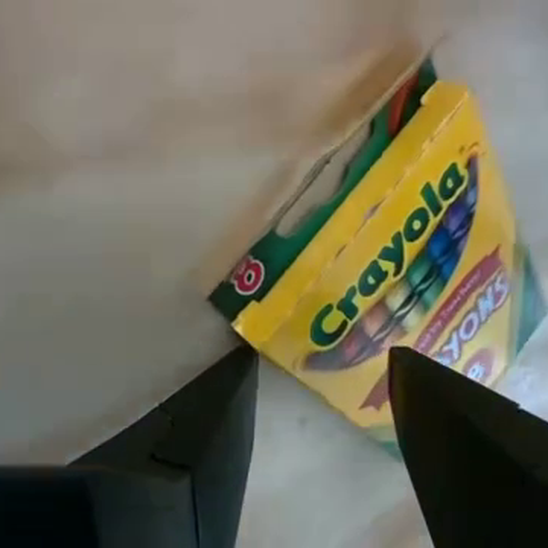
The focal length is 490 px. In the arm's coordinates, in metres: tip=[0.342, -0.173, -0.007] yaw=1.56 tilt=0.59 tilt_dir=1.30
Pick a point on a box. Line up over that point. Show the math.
Box: pixel (356, 411)
Where the gripper would land: (322, 364)
Gap right in the picture ≈ 0.009 m
Gap up in the picture ≈ -0.017 m
Picture right, in the arm's axes = (cos(yaw), sin(yaw)) = (cos(1.56), sin(1.56)) = (0.011, 1.000)
Picture up, in the arm's axes = (-sin(yaw), cos(yaw)) = (-1.000, 0.011)
Move = gap right × picture right + gap up × picture up = 0.009 × (0.011, 1.000) + (-0.017) × (-1.000, 0.011) = (0.017, 0.009) m
Target = tip + move = (0.342, -0.173) + (0.017, 0.009) = (0.359, -0.164) m
Length of the move = √(0.017² + 0.009²) = 0.019 m
Lined up to begin with (within 0.02 m)? 0.019 < 0.02, so yes
